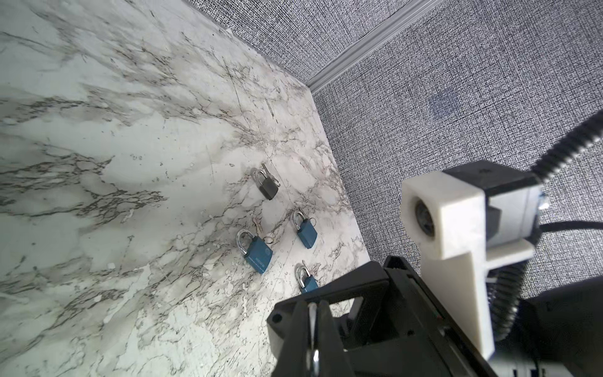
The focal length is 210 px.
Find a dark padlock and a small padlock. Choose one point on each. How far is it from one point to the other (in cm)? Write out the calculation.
Dark padlock: at (268, 183), depth ≈ 37.2 cm
Small padlock: at (258, 253), depth ≈ 29.7 cm
Gap across the image ≈ 9.5 cm
Depth gap = 37.2 - 29.7 = 7.5 cm
Total distance = sqrt(gap across the image^2 + depth gap^2) = sqrt(9.5^2 + 7.5^2) = 12.1 cm
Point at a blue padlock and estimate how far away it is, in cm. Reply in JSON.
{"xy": [304, 280], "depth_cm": 37.8}
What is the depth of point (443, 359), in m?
0.098
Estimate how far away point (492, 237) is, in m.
0.088
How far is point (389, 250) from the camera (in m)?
0.726
